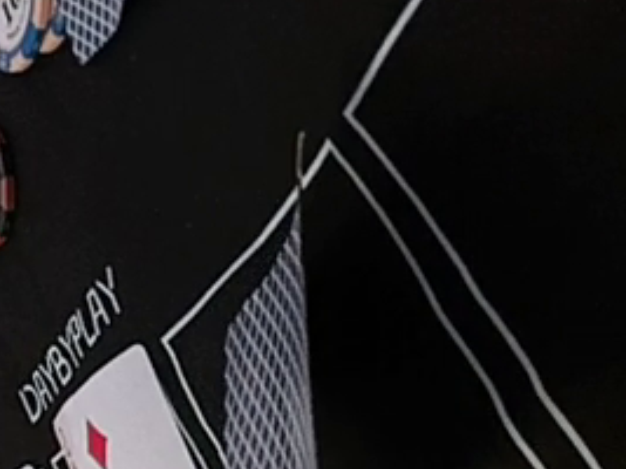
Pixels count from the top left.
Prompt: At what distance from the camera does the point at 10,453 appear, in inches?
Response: 9.4

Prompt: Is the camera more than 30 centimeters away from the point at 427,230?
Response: no

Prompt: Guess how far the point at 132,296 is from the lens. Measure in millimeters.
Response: 183

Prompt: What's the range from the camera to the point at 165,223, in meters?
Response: 0.171

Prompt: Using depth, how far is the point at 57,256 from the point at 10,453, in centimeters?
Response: 7.7

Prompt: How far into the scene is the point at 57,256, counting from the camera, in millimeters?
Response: 207

